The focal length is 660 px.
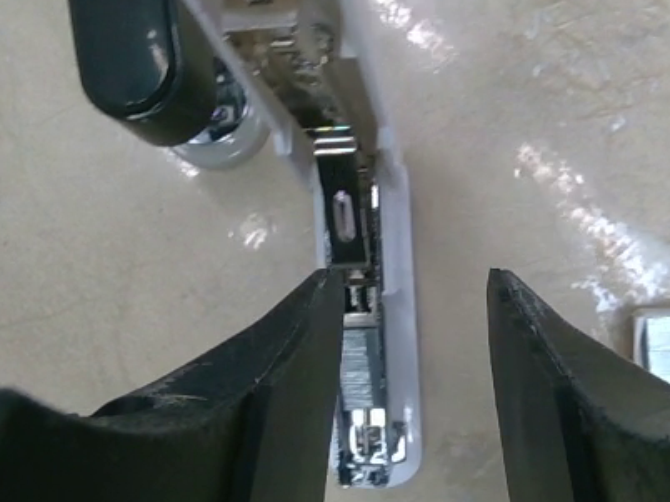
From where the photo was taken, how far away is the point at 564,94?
0.197m

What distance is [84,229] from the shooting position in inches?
9.13

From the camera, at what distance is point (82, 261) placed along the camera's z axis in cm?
23.3

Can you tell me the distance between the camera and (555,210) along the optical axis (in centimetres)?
20.0

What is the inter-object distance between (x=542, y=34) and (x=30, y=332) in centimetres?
19.7

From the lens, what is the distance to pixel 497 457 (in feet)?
0.687

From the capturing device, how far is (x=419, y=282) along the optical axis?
0.211 metres

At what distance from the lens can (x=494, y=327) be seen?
13.5 centimetres

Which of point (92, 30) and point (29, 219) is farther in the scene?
point (29, 219)

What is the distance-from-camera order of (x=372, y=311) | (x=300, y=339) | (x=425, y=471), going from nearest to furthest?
(x=300, y=339) → (x=372, y=311) → (x=425, y=471)

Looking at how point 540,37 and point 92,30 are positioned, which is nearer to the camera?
point 92,30

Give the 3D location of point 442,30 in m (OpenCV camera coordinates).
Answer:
(0.034, -0.070, 0.203)

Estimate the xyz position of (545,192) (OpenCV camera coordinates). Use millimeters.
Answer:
(66, -18, 200)

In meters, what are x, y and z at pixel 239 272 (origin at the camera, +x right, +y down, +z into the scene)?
(-0.031, 0.007, 0.222)

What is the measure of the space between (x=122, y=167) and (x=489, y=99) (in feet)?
0.405

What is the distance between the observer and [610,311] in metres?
0.199

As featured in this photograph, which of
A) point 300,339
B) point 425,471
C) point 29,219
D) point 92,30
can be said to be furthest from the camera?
point 29,219

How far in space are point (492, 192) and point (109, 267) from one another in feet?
0.426

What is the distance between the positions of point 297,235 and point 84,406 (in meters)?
0.094

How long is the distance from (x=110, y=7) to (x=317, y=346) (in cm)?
10.3

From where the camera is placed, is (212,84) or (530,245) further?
(530,245)

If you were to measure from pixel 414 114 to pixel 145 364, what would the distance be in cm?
12.2

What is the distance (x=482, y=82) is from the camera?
7.94 inches
